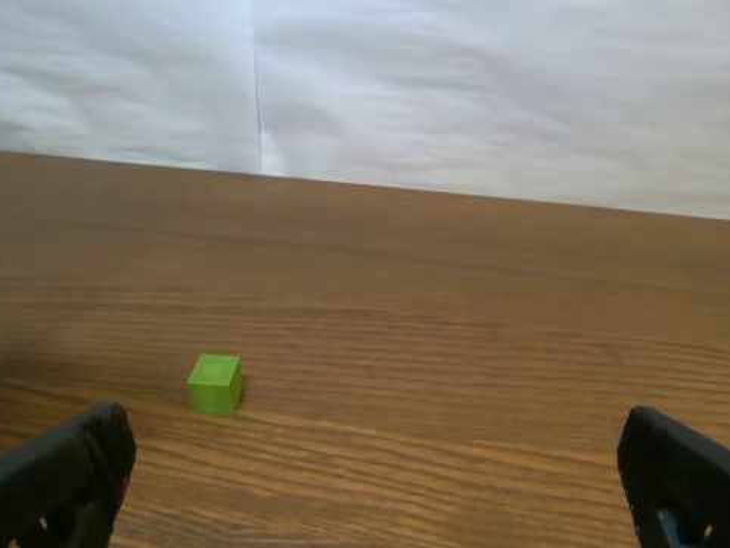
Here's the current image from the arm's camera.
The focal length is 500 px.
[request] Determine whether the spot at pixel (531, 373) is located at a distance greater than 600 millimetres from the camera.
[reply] no
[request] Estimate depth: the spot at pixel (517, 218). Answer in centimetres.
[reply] about 58.0 centimetres
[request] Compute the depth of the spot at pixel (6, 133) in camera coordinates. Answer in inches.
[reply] about 26.7 inches
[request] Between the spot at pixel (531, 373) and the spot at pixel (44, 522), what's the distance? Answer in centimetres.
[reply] about 33.6 centimetres
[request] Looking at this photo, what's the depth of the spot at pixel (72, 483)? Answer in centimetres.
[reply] about 7.9 centimetres
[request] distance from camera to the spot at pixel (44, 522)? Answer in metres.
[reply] about 0.075 metres
